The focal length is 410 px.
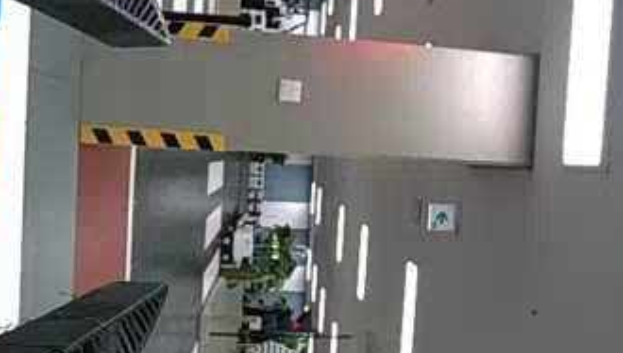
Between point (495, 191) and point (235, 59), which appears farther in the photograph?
point (495, 191)

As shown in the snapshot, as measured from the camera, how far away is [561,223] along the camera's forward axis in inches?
87.64

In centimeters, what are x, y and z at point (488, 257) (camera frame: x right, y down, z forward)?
(129.8, 59.7, 298.9)

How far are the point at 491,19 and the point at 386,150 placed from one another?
5.091 ft

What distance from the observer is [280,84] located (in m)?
2.358

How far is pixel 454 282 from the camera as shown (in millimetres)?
3534

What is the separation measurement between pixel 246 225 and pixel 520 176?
25.685 ft

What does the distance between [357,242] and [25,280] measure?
6102 millimetres

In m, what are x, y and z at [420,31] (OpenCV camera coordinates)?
(1.267, -1.702, 4.688)

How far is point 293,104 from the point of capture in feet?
7.779

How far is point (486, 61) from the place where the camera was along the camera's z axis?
2449 millimetres

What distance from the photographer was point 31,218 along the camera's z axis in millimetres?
1892

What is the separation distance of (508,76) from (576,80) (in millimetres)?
405

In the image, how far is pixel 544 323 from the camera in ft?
7.682

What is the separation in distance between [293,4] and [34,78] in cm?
834.8

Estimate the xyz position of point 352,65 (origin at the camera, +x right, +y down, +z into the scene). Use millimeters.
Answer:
(239, -659, 2388)

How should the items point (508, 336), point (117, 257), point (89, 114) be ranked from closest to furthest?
point (89, 114), point (508, 336), point (117, 257)

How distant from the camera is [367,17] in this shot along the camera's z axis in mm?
7277

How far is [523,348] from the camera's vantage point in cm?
251.8

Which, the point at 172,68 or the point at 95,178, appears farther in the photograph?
the point at 95,178

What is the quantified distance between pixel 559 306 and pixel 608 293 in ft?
1.186

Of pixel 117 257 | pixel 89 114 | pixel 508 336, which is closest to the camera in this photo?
pixel 89 114

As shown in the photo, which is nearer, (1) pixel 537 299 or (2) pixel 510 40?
(1) pixel 537 299
